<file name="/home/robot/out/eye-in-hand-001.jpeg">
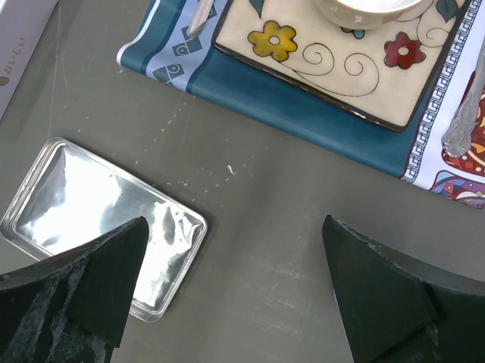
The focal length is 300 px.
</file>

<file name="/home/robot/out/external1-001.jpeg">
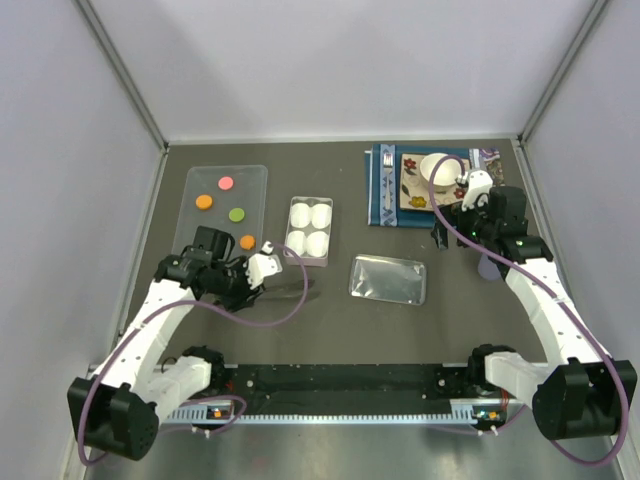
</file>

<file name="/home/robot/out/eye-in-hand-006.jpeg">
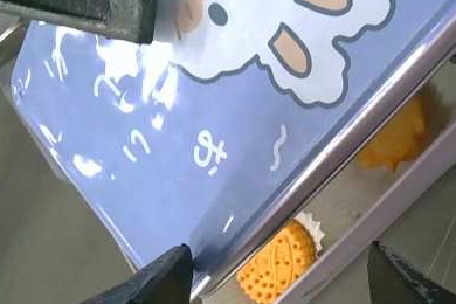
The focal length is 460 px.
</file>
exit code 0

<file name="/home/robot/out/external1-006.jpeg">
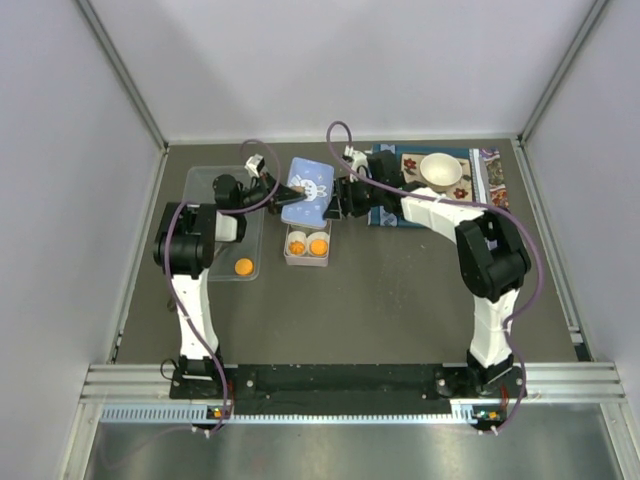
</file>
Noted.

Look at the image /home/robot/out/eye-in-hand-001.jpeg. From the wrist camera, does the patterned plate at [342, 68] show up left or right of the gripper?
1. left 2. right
2
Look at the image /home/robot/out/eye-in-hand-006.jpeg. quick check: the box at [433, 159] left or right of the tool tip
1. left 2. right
2
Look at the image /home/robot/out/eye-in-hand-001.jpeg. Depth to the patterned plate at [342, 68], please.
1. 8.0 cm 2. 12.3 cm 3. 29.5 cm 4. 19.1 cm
3
